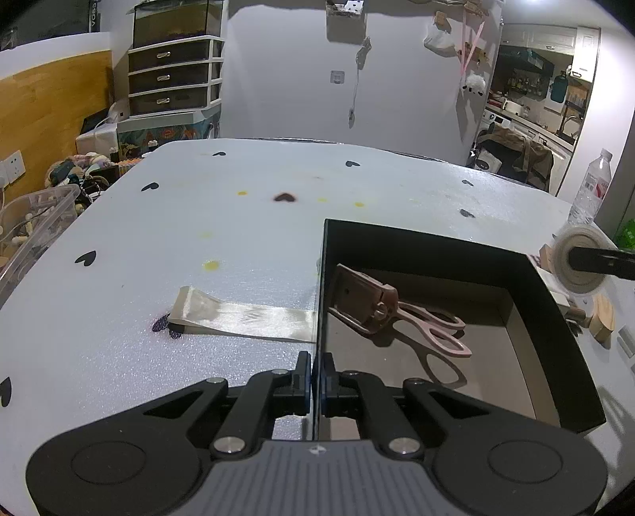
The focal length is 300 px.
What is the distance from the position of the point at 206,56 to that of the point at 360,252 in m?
0.984

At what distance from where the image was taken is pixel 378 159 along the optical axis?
555 mm

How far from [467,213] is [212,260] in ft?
1.284

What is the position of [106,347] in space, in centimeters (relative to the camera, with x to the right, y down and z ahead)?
(-16.9, 4.6, 19.1)

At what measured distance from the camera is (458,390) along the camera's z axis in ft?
0.657

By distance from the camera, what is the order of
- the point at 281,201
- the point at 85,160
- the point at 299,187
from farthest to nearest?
the point at 85,160 → the point at 299,187 → the point at 281,201

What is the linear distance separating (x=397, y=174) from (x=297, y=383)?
1.635ft

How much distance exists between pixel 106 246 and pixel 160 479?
33.0cm

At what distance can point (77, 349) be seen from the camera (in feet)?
0.599

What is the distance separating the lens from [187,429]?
0.204 feet

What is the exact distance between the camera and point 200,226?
322mm

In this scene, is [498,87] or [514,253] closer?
[514,253]

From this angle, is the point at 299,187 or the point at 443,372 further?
the point at 299,187

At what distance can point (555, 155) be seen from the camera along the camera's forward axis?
149.7 centimetres

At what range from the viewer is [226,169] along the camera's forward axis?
449mm

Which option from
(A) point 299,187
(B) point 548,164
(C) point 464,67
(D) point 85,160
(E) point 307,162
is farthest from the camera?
(B) point 548,164

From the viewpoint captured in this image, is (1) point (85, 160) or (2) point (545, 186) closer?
(1) point (85, 160)

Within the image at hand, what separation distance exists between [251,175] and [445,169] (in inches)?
16.76

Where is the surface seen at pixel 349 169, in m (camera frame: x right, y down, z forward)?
(0.057, -0.213, 0.493)

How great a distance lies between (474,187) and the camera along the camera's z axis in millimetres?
532

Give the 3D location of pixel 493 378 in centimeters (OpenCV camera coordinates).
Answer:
(14.9, 7.4, 21.0)

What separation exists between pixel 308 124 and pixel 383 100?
33.2 cm

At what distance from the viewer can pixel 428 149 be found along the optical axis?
115.3 cm
